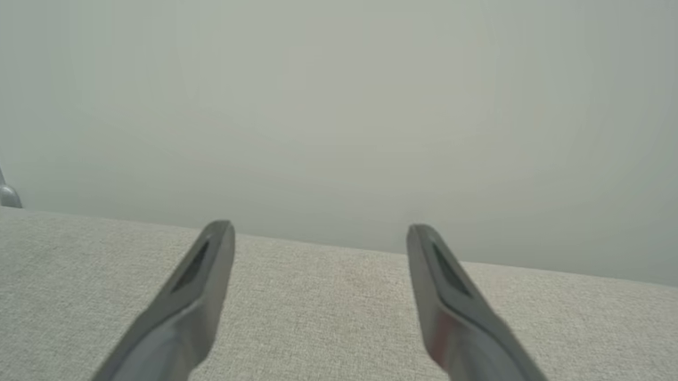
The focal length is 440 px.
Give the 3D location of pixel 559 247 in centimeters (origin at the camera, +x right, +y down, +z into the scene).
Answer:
(27.1, 7.1, 56.1)

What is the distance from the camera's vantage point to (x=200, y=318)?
0.080 meters

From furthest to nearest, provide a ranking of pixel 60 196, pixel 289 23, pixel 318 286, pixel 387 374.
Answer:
pixel 60 196, pixel 289 23, pixel 318 286, pixel 387 374

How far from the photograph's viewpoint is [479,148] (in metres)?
0.515

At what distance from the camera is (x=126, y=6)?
0.497 m

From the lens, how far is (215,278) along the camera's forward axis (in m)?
0.089

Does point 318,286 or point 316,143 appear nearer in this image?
point 318,286

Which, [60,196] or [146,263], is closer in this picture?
[146,263]

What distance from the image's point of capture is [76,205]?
62.3 cm

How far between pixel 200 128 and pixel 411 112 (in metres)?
0.262

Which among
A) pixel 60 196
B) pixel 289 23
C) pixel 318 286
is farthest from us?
pixel 60 196

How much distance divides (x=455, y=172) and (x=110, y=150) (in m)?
0.455

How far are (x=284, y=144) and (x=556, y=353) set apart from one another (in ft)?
1.178

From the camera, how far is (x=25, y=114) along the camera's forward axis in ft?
1.878

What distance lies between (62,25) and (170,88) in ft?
0.516

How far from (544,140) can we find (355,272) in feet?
0.919

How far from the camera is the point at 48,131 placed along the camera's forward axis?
57.8cm

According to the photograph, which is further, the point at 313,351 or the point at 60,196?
the point at 60,196

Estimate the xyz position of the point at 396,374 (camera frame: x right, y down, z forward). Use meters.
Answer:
(0.037, 0.118, 0.282)

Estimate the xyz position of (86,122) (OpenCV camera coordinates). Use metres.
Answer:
(-0.341, -0.093, 0.566)

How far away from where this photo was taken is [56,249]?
14.79 inches

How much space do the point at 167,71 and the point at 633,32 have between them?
1.658 feet

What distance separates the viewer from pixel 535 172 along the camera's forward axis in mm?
521
